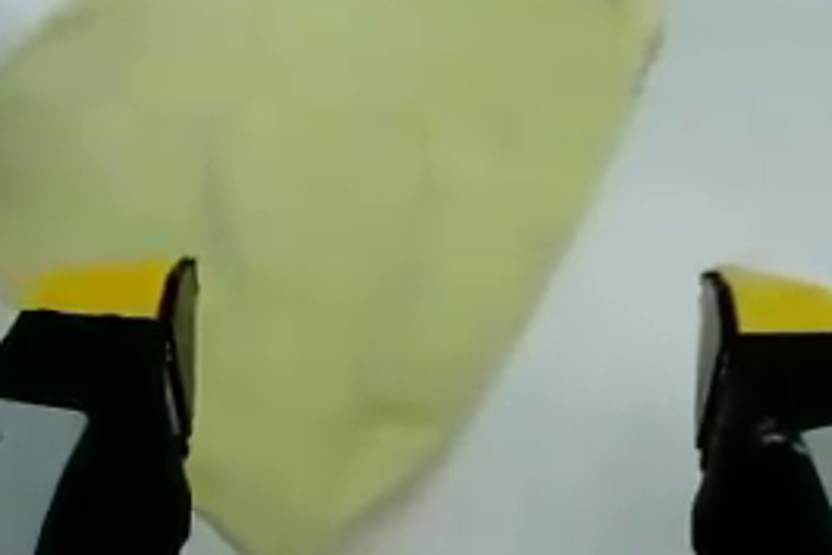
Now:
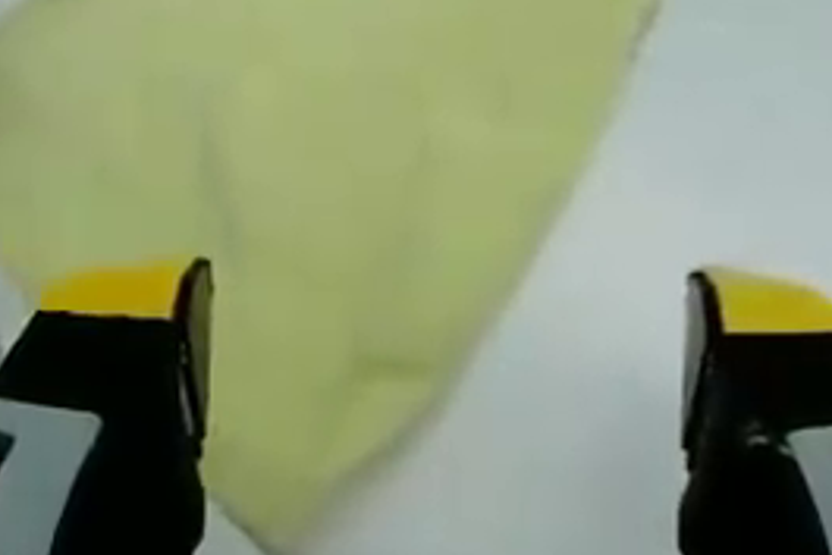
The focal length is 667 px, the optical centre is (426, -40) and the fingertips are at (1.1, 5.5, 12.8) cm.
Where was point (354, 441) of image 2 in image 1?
[362, 486]
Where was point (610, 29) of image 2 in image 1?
[614, 64]
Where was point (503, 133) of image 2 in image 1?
[506, 168]
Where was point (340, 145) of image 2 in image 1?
[344, 181]
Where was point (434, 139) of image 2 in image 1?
[437, 173]
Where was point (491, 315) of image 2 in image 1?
[497, 358]
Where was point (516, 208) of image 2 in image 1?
[521, 246]
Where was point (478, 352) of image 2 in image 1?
[484, 398]
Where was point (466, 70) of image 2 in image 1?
[470, 108]
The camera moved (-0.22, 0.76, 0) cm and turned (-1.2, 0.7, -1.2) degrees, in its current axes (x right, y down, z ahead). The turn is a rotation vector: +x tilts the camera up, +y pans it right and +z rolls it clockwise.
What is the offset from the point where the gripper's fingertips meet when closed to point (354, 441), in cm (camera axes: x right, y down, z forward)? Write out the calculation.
Match in image 1: (362, 486)
Lens distortion: too large to triangulate
Estimated depth: about 11.8 cm
Right of the camera: about -1.6 cm
Down from the camera: about 10.6 cm
From the fingertips = (right, down, depth) - fingertips = (-1.6, 10.6, 11.8) - (1.1, 5.5, 12.8) = (-2.7, 5.1, -1.0) cm
Between the fingers? no
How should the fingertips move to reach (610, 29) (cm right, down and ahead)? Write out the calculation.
Match in image 1: (614, 64)
Lens distortion: too large to triangulate
Estimated depth: about 21.2 cm
Right of the camera: about 6.0 cm
Down from the camera: about 2.3 cm
From the fingertips = (right, down, depth) - fingertips = (6.0, 2.3, 21.2) - (1.1, 5.5, 12.8) = (4.9, -3.2, 8.4) cm
Between the fingers? no
